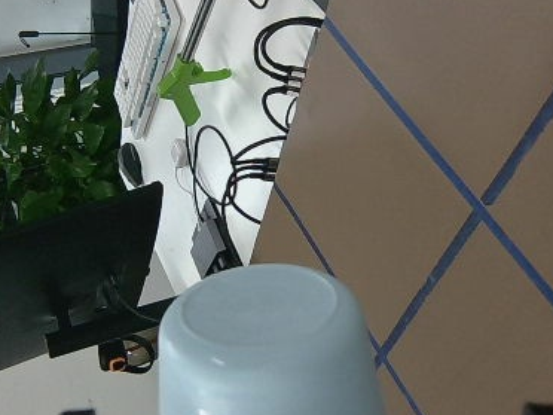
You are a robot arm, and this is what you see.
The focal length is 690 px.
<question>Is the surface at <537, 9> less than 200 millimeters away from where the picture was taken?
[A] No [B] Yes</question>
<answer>[A] No</answer>
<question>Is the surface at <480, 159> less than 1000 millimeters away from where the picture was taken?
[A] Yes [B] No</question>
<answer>[A] Yes</answer>
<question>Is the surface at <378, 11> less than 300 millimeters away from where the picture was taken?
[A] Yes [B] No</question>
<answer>[B] No</answer>
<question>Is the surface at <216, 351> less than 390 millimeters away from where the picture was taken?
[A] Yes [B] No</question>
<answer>[A] Yes</answer>
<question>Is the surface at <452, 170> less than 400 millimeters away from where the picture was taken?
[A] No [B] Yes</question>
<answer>[A] No</answer>
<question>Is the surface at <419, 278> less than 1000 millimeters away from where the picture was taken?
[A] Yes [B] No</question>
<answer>[A] Yes</answer>
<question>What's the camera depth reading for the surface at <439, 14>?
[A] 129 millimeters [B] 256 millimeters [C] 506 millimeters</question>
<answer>[C] 506 millimeters</answer>
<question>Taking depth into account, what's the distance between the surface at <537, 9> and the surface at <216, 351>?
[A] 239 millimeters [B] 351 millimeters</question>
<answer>[B] 351 millimeters</answer>
